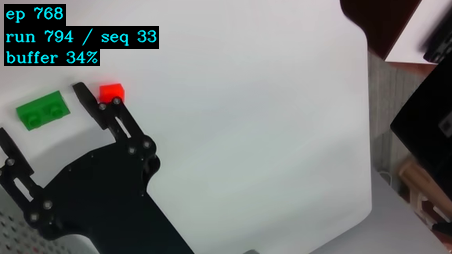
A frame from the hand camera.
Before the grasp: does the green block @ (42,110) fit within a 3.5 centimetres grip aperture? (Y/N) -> Y
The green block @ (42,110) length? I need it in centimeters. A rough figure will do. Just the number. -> 3
